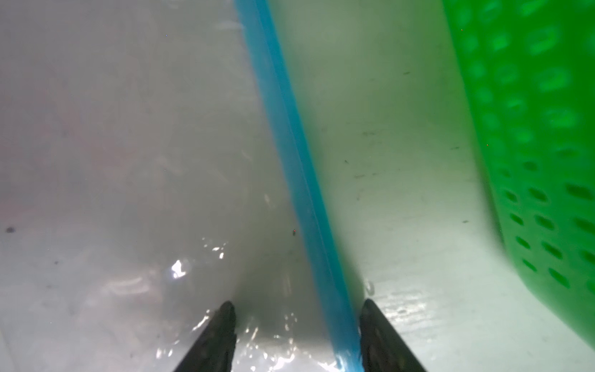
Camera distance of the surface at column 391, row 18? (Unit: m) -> Close to 0.085 m.
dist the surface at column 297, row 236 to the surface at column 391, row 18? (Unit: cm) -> About 8.3 cm apart.
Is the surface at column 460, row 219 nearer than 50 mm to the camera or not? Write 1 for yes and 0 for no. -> 0
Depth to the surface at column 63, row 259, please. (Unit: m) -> Close to 0.095 m.
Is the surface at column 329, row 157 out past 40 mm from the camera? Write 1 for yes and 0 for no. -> 1
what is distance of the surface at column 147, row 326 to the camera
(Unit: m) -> Around 0.099 m.
